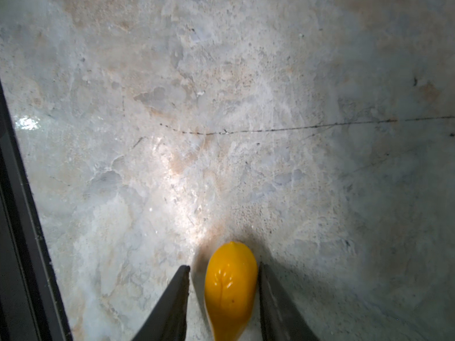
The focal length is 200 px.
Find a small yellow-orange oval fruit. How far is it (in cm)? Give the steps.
Position in the image: (230, 278)
Edge pixels: (204, 289), (254, 294)
Apparent size = sqrt((254 - 204)**2 + (294 - 289)**2) = 50 px
Actual size ~ 2.1 cm
Distance = focal length * actual size / apparent size = 200 * 2.1 / 50 = 8.4 cm
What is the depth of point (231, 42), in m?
0.106
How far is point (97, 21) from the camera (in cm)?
12.3
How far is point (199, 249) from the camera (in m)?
0.104
